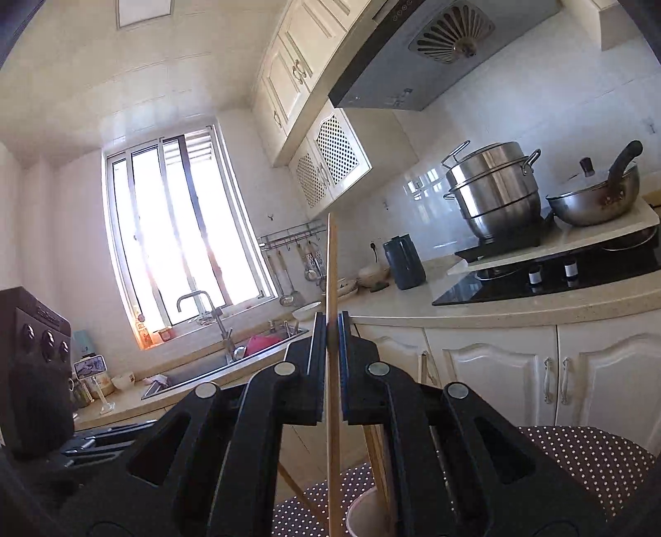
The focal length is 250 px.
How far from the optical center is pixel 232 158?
1.533 m

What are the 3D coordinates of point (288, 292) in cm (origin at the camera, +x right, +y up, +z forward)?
(-26.8, -22.8, 151.2)

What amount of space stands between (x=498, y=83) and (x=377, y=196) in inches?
38.28

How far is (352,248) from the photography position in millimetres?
1725

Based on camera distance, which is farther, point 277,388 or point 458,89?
point 458,89

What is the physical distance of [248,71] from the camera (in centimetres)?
128.6

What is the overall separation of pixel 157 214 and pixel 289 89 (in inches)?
42.96

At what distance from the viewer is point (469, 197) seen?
0.633 metres

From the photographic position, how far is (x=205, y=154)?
1.552 meters

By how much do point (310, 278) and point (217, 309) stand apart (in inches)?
23.86

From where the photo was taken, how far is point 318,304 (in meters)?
1.308

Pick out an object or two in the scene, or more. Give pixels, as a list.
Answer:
- cup [364,516]

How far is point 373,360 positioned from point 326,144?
1283 millimetres

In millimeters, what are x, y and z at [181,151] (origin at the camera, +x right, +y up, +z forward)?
(-1063, 724, 1460)

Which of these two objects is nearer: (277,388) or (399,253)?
(277,388)

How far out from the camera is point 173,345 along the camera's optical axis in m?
1.164

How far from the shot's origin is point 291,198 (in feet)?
5.377

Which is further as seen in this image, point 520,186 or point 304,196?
point 304,196
